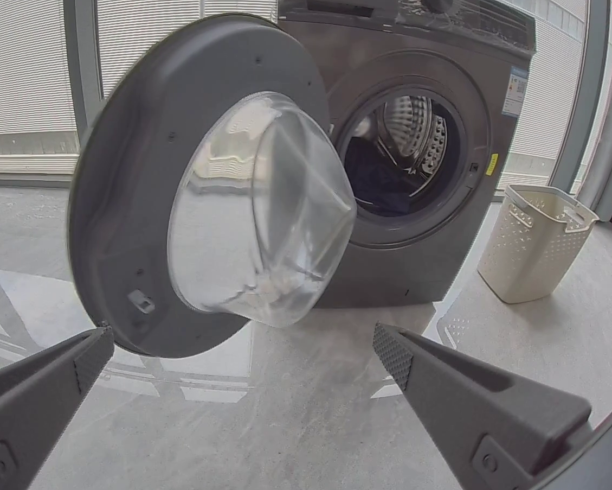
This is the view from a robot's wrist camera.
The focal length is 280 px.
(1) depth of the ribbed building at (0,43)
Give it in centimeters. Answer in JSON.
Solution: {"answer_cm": 58.5}
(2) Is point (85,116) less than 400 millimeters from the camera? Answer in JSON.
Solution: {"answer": false}
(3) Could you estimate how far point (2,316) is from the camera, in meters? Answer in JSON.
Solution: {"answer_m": 0.516}
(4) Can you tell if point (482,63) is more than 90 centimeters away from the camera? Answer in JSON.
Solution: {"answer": false}
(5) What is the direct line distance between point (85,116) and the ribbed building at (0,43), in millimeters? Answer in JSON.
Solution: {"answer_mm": 692}
